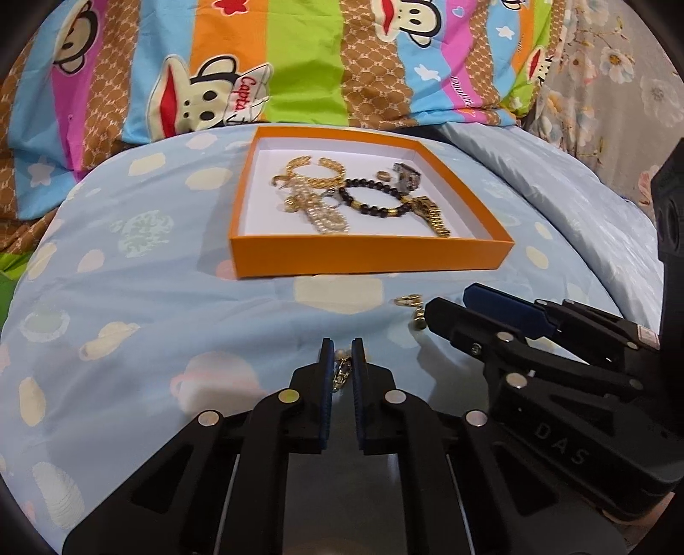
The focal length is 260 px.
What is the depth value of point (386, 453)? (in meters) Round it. 0.07
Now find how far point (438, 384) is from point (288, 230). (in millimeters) 143
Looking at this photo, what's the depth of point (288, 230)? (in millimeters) 188
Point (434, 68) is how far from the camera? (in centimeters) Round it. 43
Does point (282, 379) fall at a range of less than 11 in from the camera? Yep.
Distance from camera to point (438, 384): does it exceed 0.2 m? Nope.
